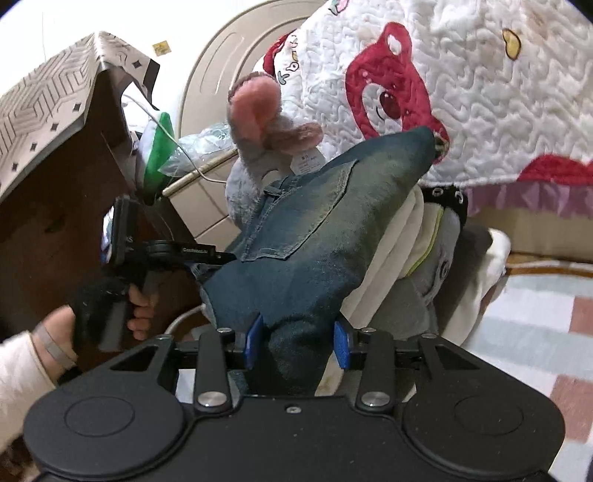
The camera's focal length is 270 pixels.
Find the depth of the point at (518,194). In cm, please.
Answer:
30 cm.
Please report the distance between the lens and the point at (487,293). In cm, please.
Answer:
34 cm.
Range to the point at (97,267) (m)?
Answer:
0.44 m.
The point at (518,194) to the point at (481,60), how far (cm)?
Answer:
20 cm.
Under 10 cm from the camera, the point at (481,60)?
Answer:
Nope.
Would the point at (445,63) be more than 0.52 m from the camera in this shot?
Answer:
Nope.
